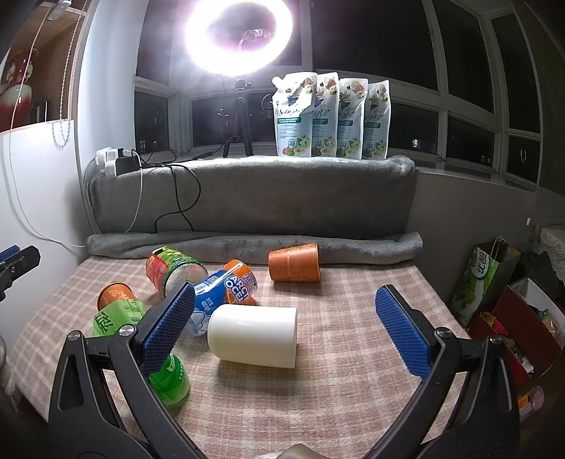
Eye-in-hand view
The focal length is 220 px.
Estimate the real-world distance between the smaller orange cup at (x=293, y=263) and the padded headboard at (x=256, y=195). No need to be exact. Reply in plain English.
Straight line: 16 centimetres.

Estimate the real-world distance between the grey blanket roll at (x=210, y=247) and the plaid cloth at (x=350, y=385). No need to be exact. Reply in plain English.
Straight line: 35 centimetres.

Exceeds 4 centimetres in width: the smaller orange cup at (x=293, y=263)? (yes/no)
yes

Sanity check: how long is the smaller orange cup at (x=293, y=263) really? No need to be exact. Reply in plain English.
Somewhere around 8 centimetres.

